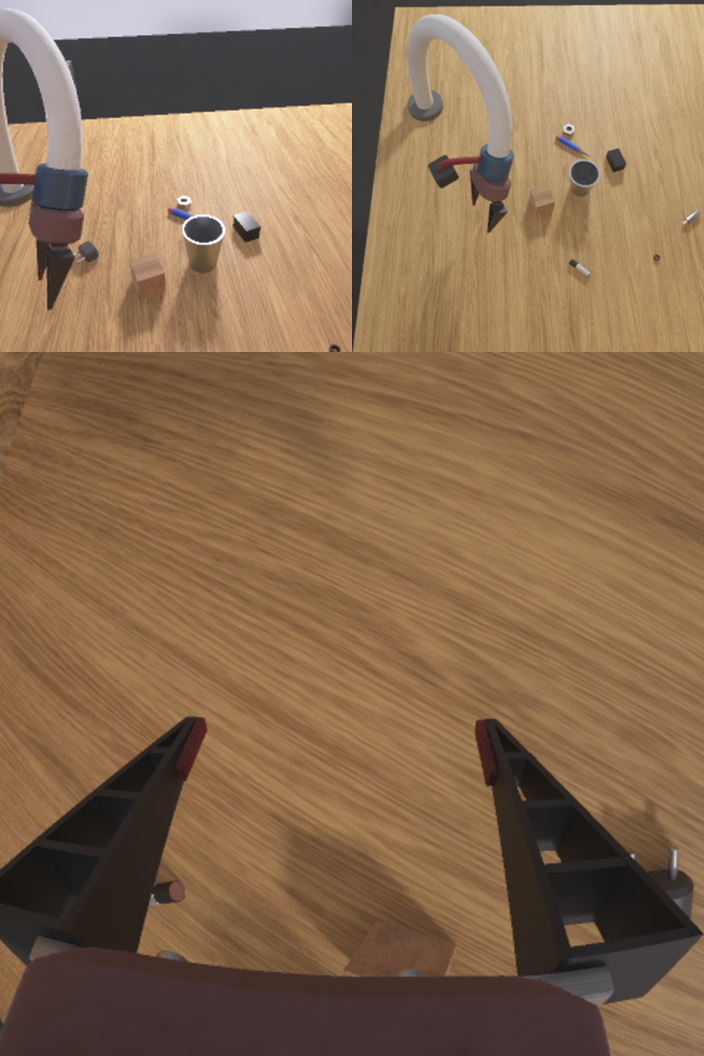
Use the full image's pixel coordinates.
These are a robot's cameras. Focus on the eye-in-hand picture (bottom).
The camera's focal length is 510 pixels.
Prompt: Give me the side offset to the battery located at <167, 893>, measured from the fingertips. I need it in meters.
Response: It comes to 0.121 meters left.

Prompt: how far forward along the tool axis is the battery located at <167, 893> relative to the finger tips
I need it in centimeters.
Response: I'd say 4.7 centimeters.

